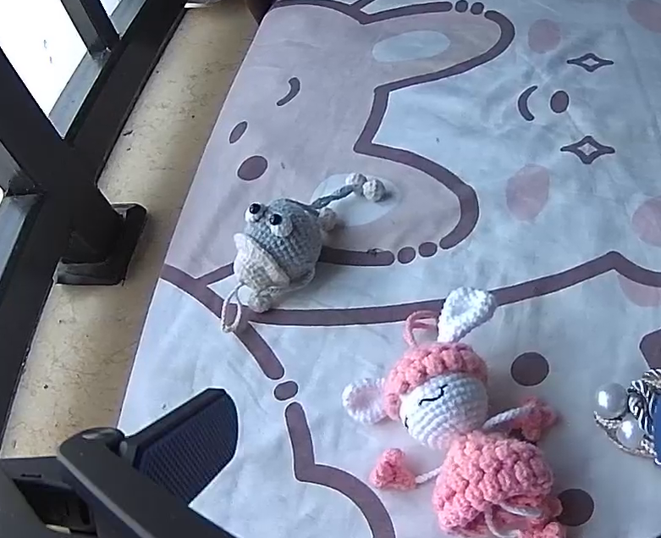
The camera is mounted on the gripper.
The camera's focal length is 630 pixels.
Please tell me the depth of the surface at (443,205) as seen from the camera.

~417 mm

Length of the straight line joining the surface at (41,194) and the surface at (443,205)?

~307 mm

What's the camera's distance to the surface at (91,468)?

~85 mm

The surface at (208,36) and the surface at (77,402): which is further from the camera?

the surface at (208,36)

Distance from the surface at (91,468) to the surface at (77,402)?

~439 mm

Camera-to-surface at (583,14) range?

~491 mm

